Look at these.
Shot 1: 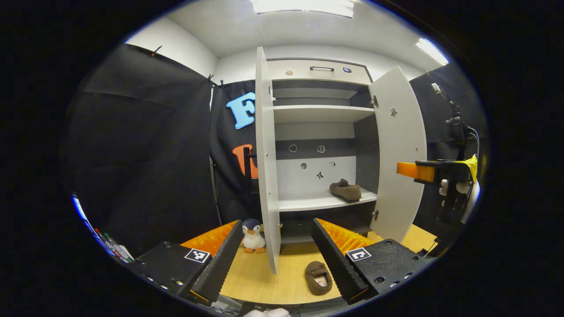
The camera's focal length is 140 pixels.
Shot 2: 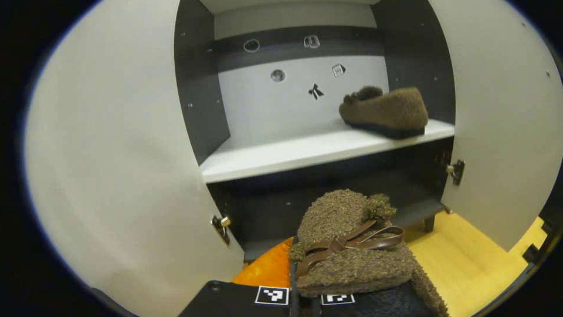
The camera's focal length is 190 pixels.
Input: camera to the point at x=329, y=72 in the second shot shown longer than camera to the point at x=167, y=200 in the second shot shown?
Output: yes
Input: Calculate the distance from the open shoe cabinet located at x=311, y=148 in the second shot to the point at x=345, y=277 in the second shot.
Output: Taking depth into account, the open shoe cabinet located at x=311, y=148 in the second shot and the point at x=345, y=277 in the second shot are 22.9 cm apart.
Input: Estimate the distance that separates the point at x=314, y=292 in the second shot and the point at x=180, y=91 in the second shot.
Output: distance from the point at x=314, y=292 in the second shot to the point at x=180, y=91 in the second shot is roughly 32.9 cm
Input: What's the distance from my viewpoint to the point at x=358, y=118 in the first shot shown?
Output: From where the picture was taken, the point at x=358, y=118 in the first shot shown is about 68.4 cm away.
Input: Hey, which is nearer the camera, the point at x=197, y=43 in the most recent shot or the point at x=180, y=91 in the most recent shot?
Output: Between the point at x=197, y=43 in the most recent shot and the point at x=180, y=91 in the most recent shot, the lens is nearest to the point at x=180, y=91 in the most recent shot.
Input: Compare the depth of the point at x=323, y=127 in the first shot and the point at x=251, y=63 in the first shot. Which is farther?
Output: Measured from the camera, the farther of the point at x=323, y=127 in the first shot and the point at x=251, y=63 in the first shot is the point at x=251, y=63 in the first shot.
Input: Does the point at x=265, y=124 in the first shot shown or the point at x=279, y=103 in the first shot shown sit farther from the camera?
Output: Given the point at x=265, y=124 in the first shot shown and the point at x=279, y=103 in the first shot shown, the farther one from the lens is the point at x=279, y=103 in the first shot shown.
